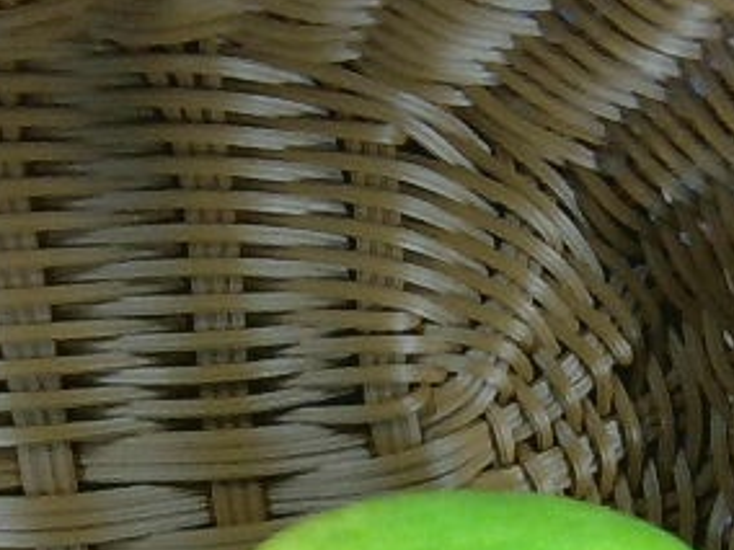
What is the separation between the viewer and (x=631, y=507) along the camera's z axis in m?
0.221

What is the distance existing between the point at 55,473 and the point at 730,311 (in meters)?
0.120

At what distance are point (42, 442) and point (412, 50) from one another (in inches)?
3.50

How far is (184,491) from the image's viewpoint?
0.207 metres

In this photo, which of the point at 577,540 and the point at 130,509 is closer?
the point at 577,540

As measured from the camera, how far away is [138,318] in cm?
20.3

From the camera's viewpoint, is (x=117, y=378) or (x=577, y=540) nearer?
(x=577, y=540)

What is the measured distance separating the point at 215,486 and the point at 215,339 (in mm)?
26

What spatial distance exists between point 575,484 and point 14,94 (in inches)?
4.65

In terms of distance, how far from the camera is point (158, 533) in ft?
0.677

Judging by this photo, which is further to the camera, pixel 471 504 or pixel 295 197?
pixel 295 197

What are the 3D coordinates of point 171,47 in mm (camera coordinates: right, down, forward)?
(-32, -37, 201)

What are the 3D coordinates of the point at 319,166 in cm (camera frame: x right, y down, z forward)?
(-0.8, -1.8, 20.6)

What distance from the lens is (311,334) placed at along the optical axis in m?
0.207

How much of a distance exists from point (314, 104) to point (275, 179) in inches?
0.55

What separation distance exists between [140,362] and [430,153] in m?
0.061

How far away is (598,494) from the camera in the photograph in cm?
22.0

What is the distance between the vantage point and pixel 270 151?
0.671 feet

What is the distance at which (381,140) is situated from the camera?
20.7 centimetres

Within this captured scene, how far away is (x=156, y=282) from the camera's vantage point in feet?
0.666

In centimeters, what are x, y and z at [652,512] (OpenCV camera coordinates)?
(5.4, 4.5, 22.2)
